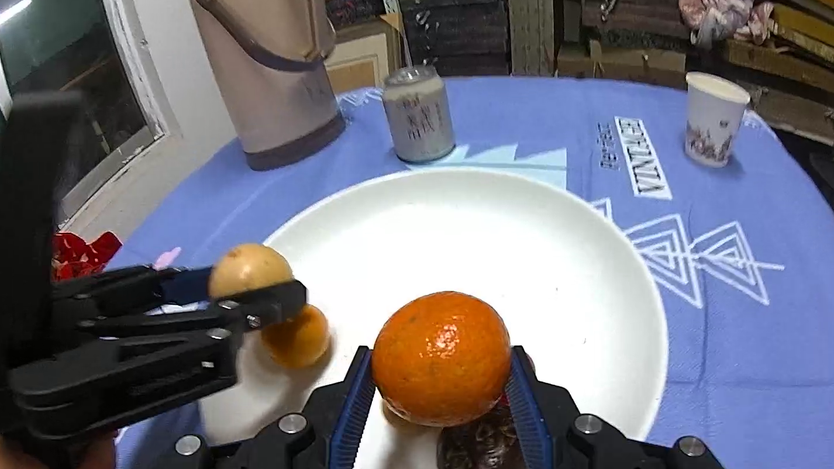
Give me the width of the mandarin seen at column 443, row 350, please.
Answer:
43mm
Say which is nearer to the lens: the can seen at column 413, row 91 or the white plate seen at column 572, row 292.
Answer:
the white plate
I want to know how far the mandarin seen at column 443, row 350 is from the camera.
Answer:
100mm
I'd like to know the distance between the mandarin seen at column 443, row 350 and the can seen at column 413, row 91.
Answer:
283mm
